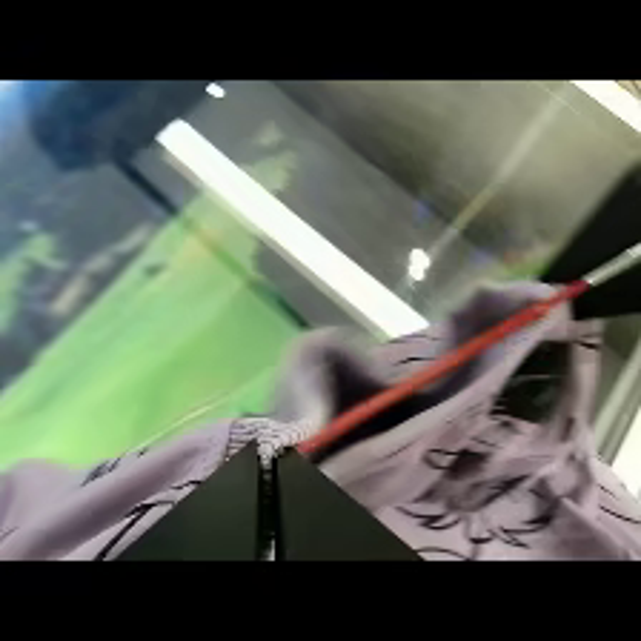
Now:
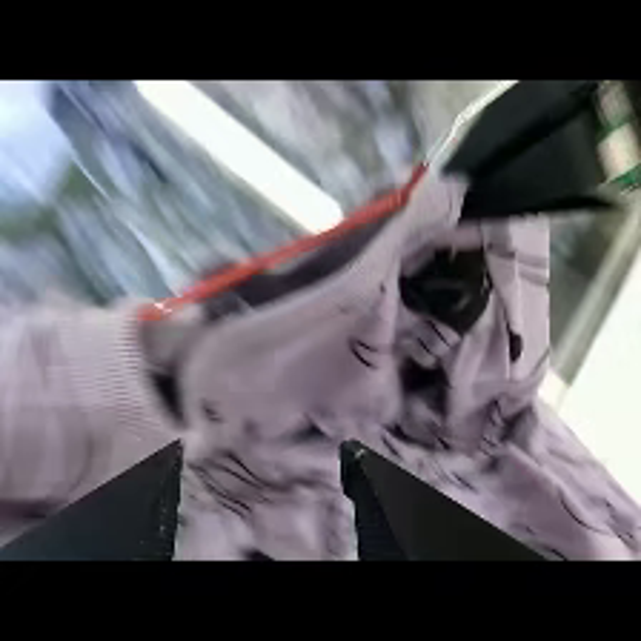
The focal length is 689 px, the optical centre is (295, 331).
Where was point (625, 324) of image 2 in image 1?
out of view
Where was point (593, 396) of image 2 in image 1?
out of view
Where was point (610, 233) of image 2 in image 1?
out of view
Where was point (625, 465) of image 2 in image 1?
out of view
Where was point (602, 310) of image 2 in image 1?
out of view
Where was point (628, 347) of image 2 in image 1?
out of view
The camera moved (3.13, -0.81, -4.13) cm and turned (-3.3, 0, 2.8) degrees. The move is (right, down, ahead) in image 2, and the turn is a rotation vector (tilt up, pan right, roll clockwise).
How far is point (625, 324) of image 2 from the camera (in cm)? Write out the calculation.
Match in image 1: out of view, so can't triangulate
Estimated depth ≈ 62.5 cm
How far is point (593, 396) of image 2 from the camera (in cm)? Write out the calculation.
Match in image 1: out of view, so can't triangulate
Estimated depth ≈ 58.1 cm
